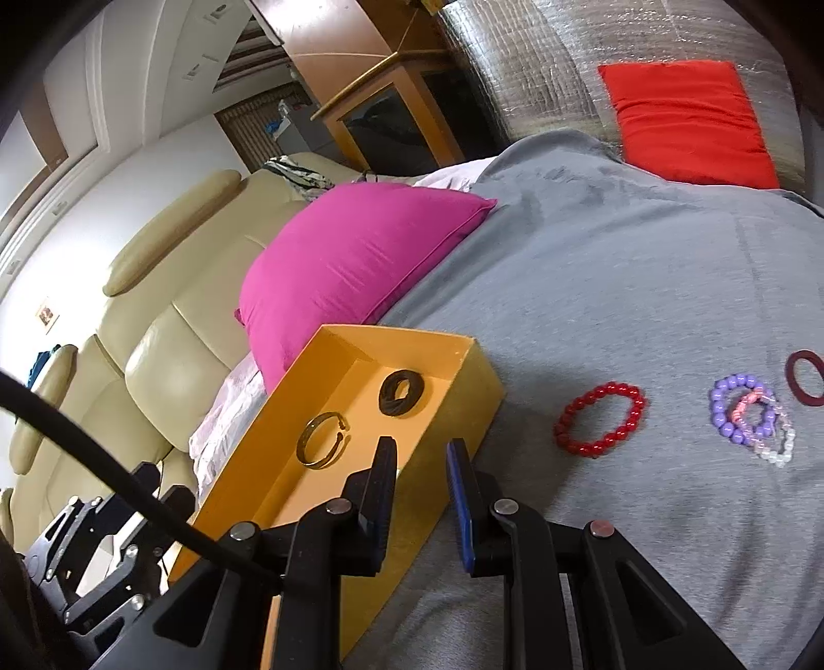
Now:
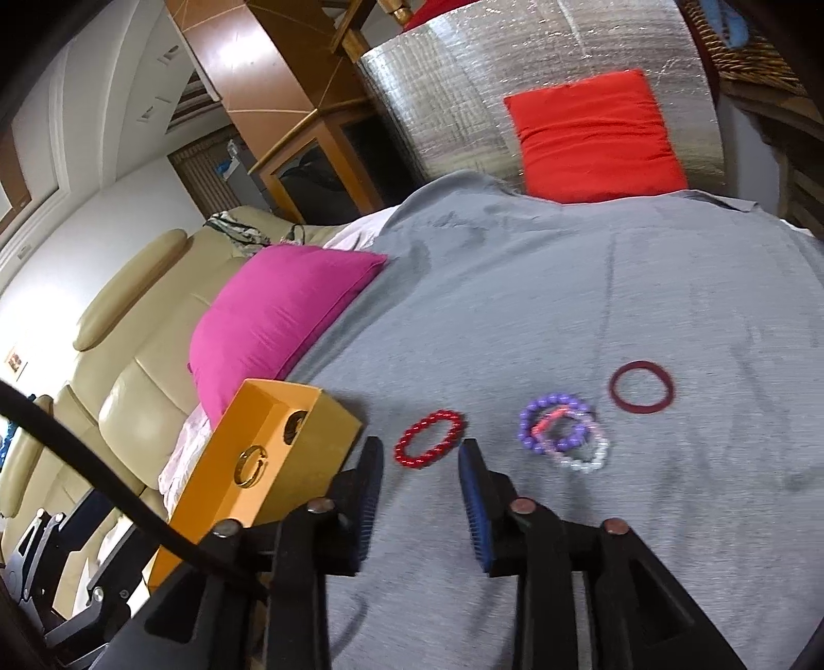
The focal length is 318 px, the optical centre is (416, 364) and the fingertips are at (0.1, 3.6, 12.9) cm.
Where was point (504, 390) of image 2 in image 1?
[684, 365]
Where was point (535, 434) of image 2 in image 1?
[736, 420]
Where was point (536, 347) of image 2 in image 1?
[710, 319]
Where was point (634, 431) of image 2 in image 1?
[807, 424]
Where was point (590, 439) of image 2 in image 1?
[777, 428]
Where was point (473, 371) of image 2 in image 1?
[641, 338]
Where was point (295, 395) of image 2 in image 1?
[402, 347]
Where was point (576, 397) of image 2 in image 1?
[759, 380]
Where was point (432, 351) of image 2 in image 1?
[582, 309]
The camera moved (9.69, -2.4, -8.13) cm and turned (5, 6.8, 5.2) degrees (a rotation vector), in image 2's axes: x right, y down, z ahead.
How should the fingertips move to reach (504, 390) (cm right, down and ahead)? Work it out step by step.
Same point in image 1: (684, 365)
Lens distortion: too large to triangulate
Depth by eye ≈ 27.3 cm
Right of the camera ≈ 7.7 cm
Down from the camera ≈ 2.4 cm
Offset = (right, down, depth) - fingertips = (7.7, 2.4, 27.3) - (0.1, 3.6, 12.9) = (7.6, -1.2, 14.4) cm
Between the fingers? no
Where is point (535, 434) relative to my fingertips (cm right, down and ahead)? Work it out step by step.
Same point in image 1: (736, 420)
Lens distortion: too large to triangulate
Depth by eye ≈ 22.0 cm
Right of the camera ≈ 8.8 cm
Down from the camera ≈ 5.2 cm
Offset = (right, down, depth) - fingertips = (8.8, 5.2, 22.0) - (0.1, 3.6, 12.9) = (8.7, 1.6, 9.1) cm
Between the fingers? no
